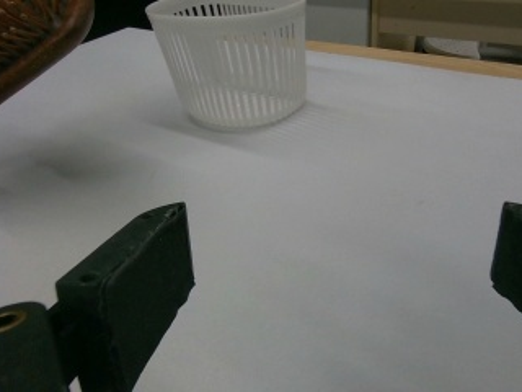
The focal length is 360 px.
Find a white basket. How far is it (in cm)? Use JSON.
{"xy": [230, 61], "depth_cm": 27.5}
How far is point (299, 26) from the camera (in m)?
0.285
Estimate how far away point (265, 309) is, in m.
0.178
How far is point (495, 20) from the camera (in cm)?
121.4
